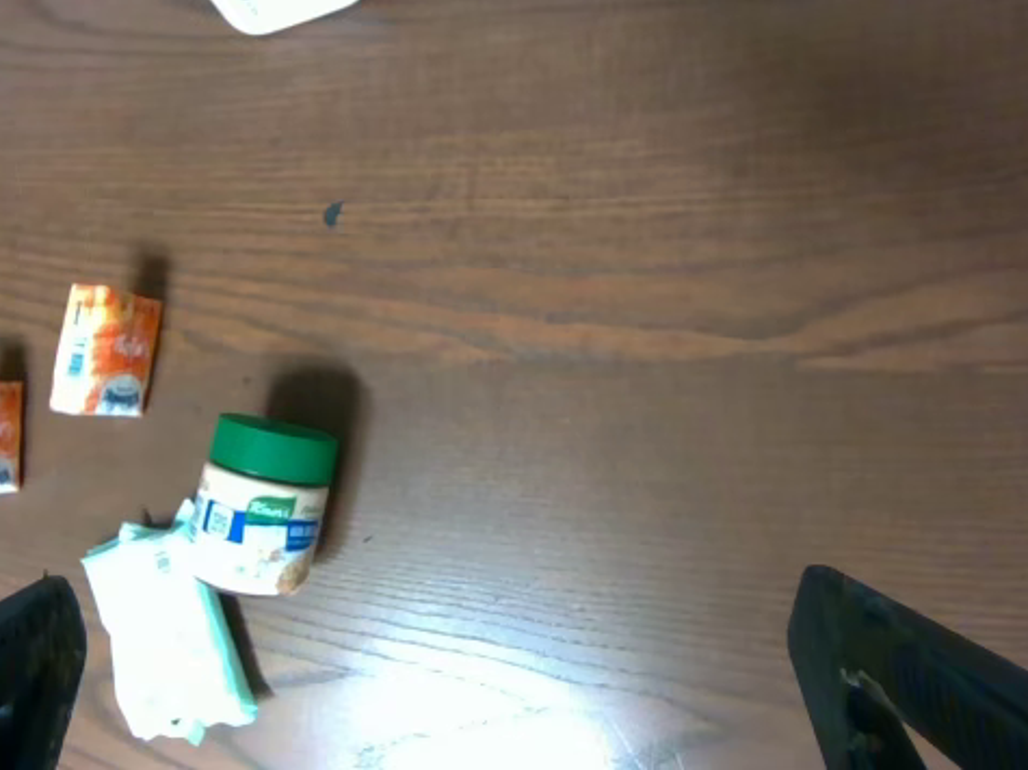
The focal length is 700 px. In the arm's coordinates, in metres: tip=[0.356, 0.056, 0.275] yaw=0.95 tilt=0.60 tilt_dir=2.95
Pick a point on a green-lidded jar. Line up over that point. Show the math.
Green-lidded jar: at (269, 468)
Spot straight below the gripper: (577, 502)
Gap right in the image ≈ -0.145 m
Gap up in the image ≈ 0.018 m
Image right, in the arm's axes = (cos(yaw), sin(yaw)) = (cos(0.95), sin(0.95)) = (0.582, 0.813)
Image up, in the arm's axes = (-sin(yaw), cos(yaw)) = (-0.813, 0.582)
Move = gap right * image right + gap up * image up = -0.145 * (0.582, 0.813) + 0.018 * (-0.813, 0.582) = (-0.099, -0.107) m
New position = tip + move = (0.356, 0.056) + (-0.099, -0.107) = (0.257, -0.051) m
Length of the move = sqrt((-0.099)^2 + (-0.107)^2) = 0.146 m
Lined up already (within 0.02 m)? 0.146 >= 0.02, so no
